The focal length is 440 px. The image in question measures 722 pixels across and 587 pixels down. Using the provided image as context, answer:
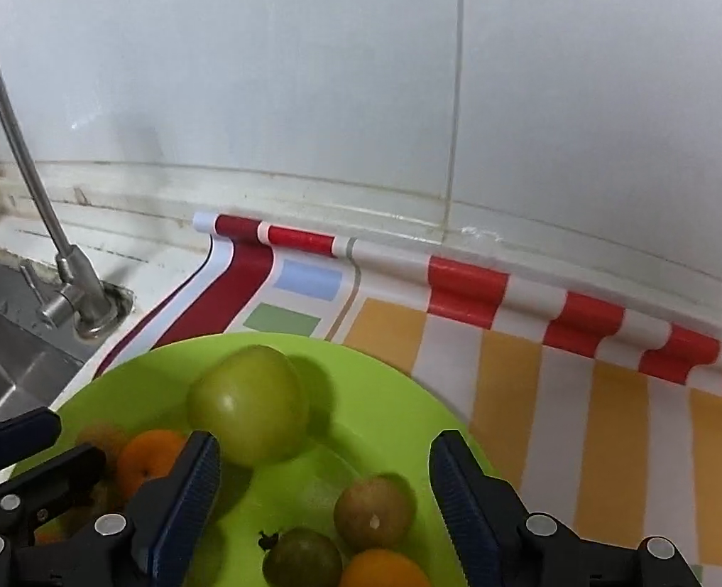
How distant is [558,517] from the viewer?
0.530ft

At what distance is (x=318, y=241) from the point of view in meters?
0.249

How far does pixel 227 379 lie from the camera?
0.521 ft

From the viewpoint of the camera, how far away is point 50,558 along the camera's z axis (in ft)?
0.183

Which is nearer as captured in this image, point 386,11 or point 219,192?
point 386,11

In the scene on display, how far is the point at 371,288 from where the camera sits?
0.875 ft

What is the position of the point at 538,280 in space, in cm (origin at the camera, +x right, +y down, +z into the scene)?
(9.5, -0.8, 22.1)

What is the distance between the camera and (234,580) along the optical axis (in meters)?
0.137

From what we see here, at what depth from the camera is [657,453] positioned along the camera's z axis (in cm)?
17.9

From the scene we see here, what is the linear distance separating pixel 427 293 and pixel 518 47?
0.145 meters

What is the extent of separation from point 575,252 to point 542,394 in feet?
0.258

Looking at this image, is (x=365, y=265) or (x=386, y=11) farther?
(x=365, y=265)

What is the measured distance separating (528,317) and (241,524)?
0.181m

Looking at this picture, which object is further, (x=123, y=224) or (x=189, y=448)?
(x=123, y=224)

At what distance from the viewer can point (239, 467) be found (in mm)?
176

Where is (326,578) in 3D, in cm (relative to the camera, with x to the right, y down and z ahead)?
(-1.0, 9.7, 12.6)

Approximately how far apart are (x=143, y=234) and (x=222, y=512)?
24.4 centimetres
